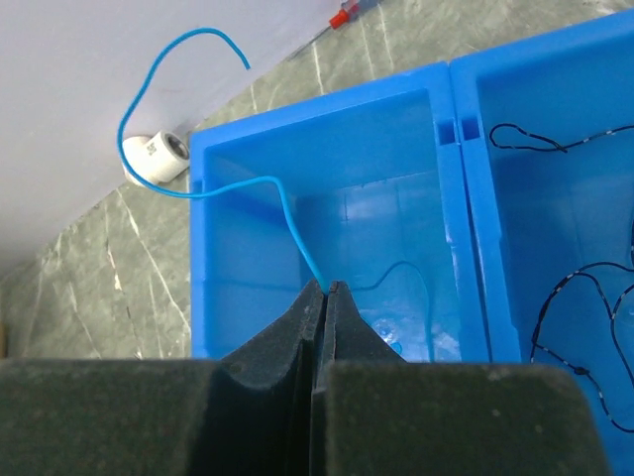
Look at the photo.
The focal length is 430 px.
From the camera, the spot at pixel (17, 244) is more distant than the spot at pixel (198, 100) by 2.9 inches.
Between the blue bin at (457, 83) and the spot at pixel (397, 281), the one more in the foreground is the blue bin at (457, 83).
Along the camera's viewing axis, the small white fitting at (158, 154) is 14.9 inches out.
Looking through the camera, the spot at pixel (160, 320) is about 15.3 inches away.
